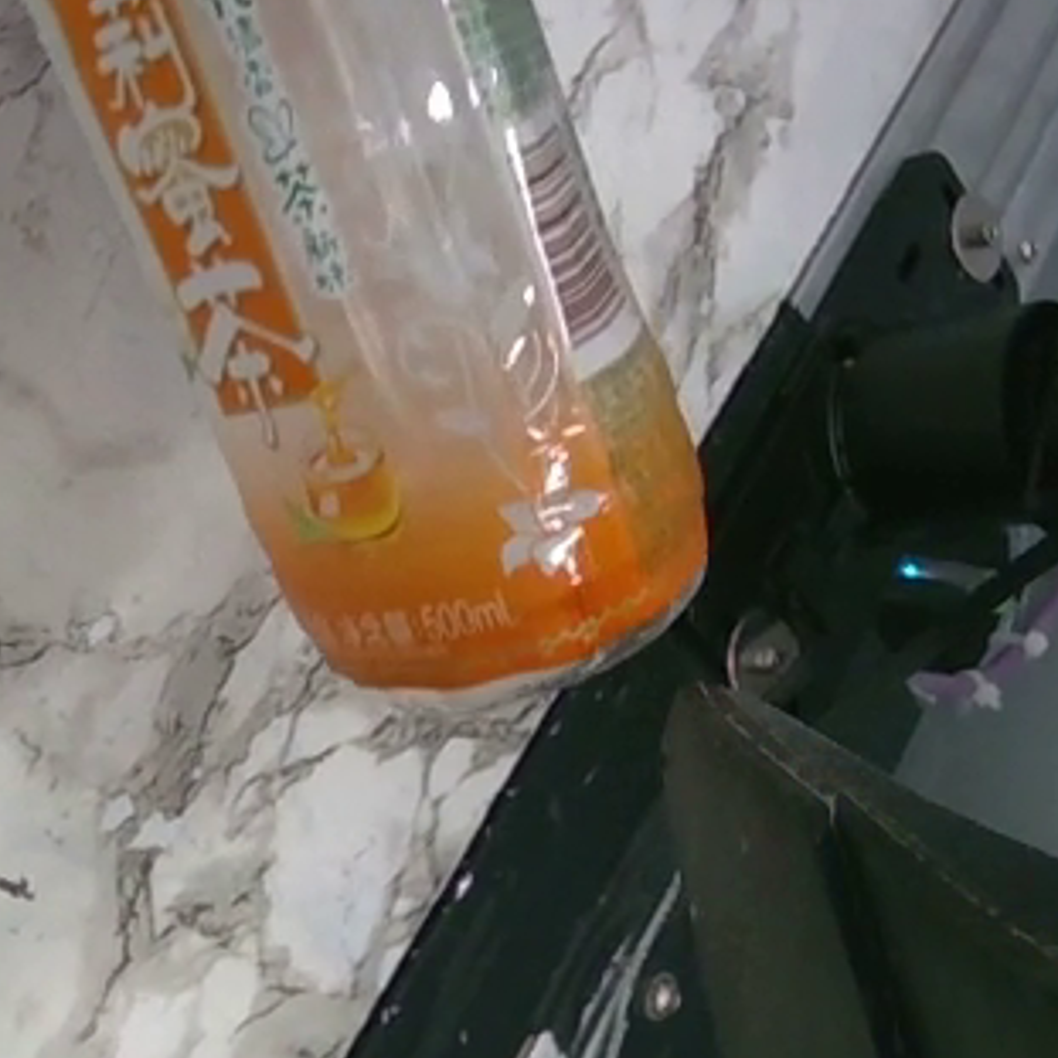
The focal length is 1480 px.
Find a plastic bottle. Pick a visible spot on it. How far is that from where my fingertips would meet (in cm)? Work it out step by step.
Where the fingertips would meet: pixel (241, 720), depth ~ 14.9 cm
Plastic bottle: pixel (294, 39), depth ~ 18.1 cm
Ahead = object depth - fingertip depth = 18.1 - 14.9 = 3.2 cm
Right of the fingertips ~ 0.5 cm
Down from the fingertips ~ -8.0 cm
Total distance = sqrt(ahead**2 + right**2 + down**2) = sqrt(3.2**2 + 0.5**2 + (-8.0)**2) = 8.6 cm
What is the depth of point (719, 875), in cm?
13.4
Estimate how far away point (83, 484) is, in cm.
30.3
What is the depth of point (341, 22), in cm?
18.1
